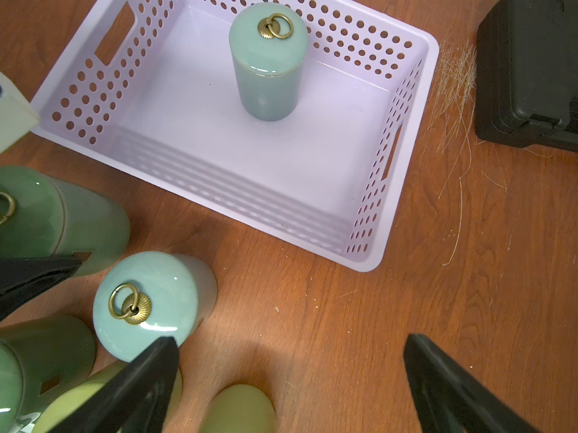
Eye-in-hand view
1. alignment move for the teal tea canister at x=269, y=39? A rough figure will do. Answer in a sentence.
Translate 25 millimetres left and 122 millimetres up.
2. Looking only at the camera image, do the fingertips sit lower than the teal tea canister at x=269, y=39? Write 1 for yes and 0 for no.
1.
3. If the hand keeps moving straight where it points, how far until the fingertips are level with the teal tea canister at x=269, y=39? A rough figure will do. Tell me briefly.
Roughly 214 millimetres ahead of the tips.
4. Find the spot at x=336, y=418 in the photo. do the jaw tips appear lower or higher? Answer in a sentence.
The jaw tips are higher in the photo.
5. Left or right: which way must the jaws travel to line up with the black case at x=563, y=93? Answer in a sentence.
It's right for the black case at x=563, y=93.
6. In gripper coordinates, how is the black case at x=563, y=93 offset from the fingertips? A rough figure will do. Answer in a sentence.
It's 319 millimetres right, 77 millimetres up and 258 millimetres forward in the gripper's frame.
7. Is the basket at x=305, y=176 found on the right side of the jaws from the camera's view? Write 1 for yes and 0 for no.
1
